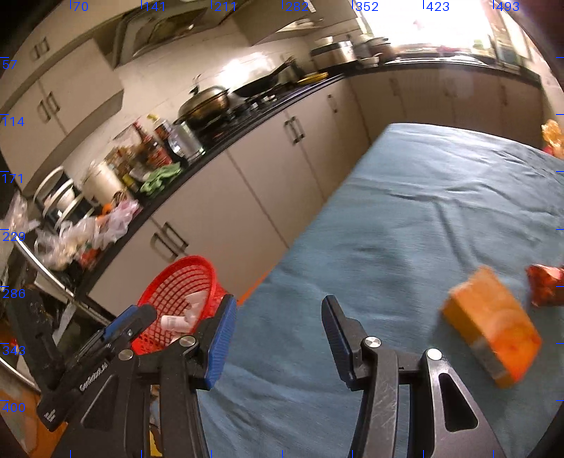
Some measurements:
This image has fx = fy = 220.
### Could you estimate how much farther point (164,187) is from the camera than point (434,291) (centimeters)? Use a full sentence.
Relative to point (434,291), point (164,187) is further back by 54.8 centimeters.

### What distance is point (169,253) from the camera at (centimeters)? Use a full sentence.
Relative to the camera, point (169,253) sits at a depth of 74.7 centimeters.

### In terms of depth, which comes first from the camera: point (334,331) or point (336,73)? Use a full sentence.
For point (334,331) versus point (336,73), closer to the camera is point (334,331).

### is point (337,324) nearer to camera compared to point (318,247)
yes

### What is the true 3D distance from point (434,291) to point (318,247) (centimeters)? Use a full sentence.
In the real scene, point (434,291) and point (318,247) are separated by 14.2 centimeters, point to point.

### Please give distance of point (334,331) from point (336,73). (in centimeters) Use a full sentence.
The direct distance between point (334,331) and point (336,73) works out to 172.7 centimeters.

